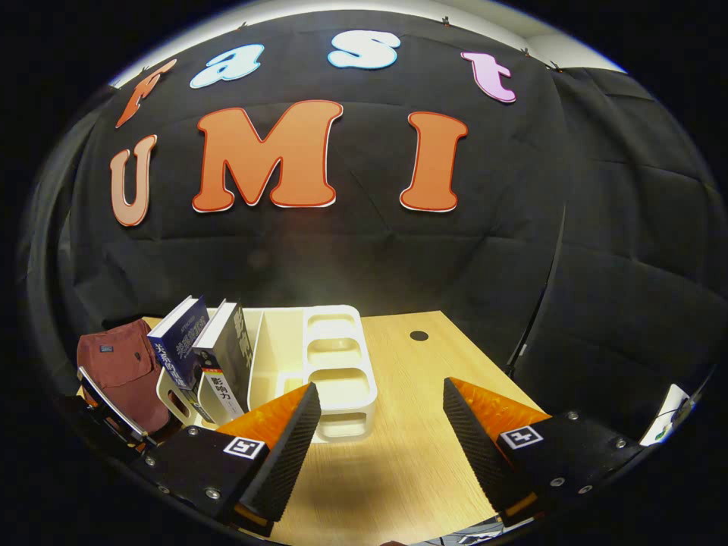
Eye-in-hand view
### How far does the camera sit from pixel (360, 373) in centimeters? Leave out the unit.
34.3

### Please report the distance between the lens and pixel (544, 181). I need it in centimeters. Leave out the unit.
59.8

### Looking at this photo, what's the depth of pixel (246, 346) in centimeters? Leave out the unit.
39.1

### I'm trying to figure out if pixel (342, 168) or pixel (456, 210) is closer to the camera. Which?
pixel (342, 168)

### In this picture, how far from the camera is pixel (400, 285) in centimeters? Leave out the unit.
69.3

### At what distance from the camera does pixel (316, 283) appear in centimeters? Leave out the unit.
64.2

